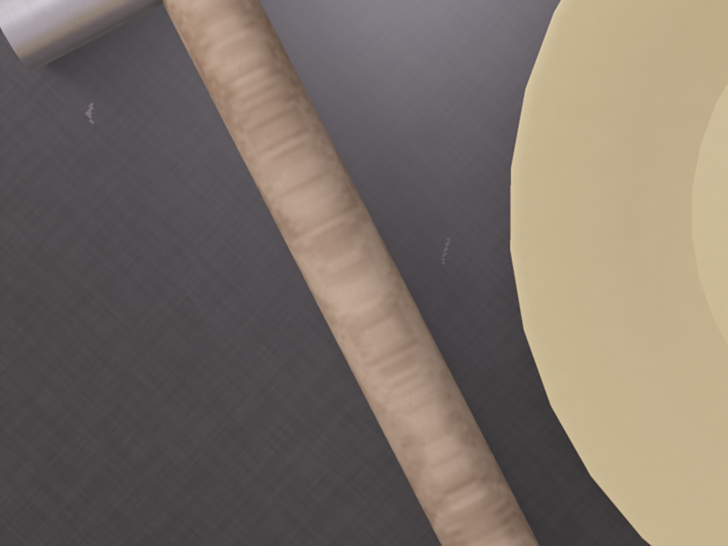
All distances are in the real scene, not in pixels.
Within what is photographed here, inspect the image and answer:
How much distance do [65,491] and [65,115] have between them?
4.37 inches

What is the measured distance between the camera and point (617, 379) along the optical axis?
0.433 metres

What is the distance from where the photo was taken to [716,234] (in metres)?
0.444

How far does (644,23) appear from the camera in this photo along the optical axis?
0.432m

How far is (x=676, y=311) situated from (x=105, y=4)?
0.185 m

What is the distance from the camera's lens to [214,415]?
1.473ft

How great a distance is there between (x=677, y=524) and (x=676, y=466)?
16mm

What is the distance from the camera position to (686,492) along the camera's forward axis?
0.432 m

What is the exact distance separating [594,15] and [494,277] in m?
0.081

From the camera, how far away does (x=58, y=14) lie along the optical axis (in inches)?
16.59

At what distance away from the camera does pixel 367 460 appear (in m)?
0.449

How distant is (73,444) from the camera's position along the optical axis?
449mm

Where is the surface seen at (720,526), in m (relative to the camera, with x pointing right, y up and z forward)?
(0.102, -0.072, 0.432)

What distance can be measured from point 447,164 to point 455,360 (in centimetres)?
5.8

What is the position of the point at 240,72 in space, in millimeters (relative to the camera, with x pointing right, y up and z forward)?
(-34, 56, 422)

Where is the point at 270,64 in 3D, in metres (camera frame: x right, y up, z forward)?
(-0.026, 0.058, 0.423)

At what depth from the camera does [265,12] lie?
17.03 inches

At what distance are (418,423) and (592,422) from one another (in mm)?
49
